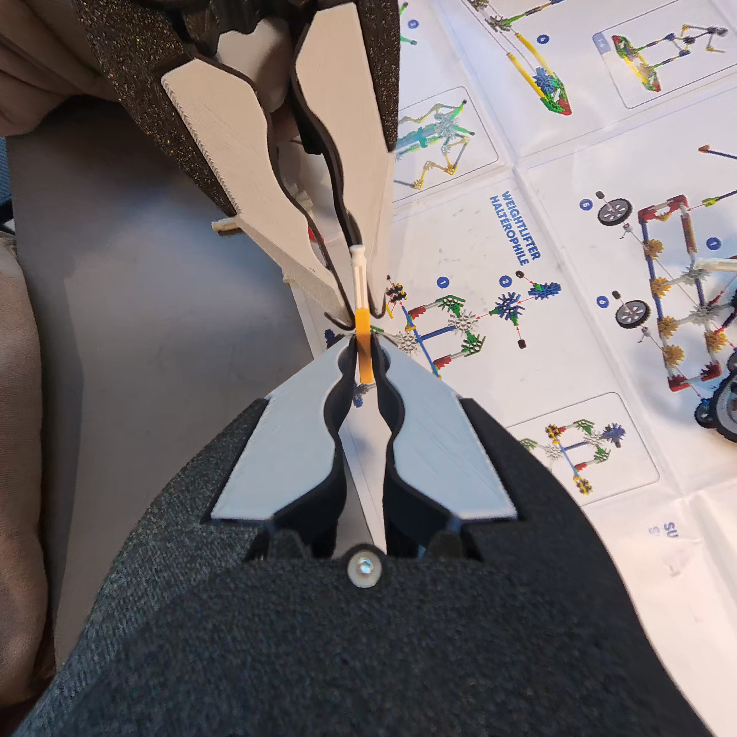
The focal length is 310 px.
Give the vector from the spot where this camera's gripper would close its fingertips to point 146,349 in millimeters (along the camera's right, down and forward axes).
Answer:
(-133, 3, 33)

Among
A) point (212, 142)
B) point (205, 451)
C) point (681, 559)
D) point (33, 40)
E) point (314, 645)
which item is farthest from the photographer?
point (33, 40)

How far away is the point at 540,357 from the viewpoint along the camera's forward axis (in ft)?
0.531

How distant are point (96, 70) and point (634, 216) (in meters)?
0.333

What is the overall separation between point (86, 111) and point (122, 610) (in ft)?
1.039

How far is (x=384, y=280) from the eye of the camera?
0.141 m

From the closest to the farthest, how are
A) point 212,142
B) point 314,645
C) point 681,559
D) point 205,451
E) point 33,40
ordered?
point 314,645 < point 205,451 < point 212,142 < point 681,559 < point 33,40

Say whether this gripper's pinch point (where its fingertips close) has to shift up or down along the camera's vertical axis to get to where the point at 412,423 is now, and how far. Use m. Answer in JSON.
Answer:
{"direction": "down", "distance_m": 0.030}

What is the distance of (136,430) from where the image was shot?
0.589 ft

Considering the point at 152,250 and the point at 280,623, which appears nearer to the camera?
the point at 280,623

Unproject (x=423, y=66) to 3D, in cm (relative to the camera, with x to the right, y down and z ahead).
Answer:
(3.4, -18.8, 19.2)

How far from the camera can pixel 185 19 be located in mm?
91

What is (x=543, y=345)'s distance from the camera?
16.3 centimetres

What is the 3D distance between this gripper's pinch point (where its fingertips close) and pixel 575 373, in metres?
0.108

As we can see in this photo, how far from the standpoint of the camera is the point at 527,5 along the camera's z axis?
0.623ft

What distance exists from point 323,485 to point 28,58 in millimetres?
304

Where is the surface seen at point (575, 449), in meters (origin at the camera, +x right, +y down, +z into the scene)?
(0.103, 0.040, 0.154)

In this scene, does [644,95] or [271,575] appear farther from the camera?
[644,95]

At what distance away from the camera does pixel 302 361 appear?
0.175 m

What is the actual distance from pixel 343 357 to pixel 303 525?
0.211 ft

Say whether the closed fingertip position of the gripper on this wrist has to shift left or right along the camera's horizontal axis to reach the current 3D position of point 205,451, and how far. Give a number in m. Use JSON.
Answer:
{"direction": "left", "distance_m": 0.041}

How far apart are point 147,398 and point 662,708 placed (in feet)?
0.727

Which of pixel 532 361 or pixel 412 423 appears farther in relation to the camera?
pixel 532 361

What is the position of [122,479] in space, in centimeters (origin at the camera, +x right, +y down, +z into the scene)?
(-14.0, 6.3, 17.6)

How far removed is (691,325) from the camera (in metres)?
0.156

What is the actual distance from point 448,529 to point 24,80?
1.101 feet

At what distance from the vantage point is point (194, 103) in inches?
3.87
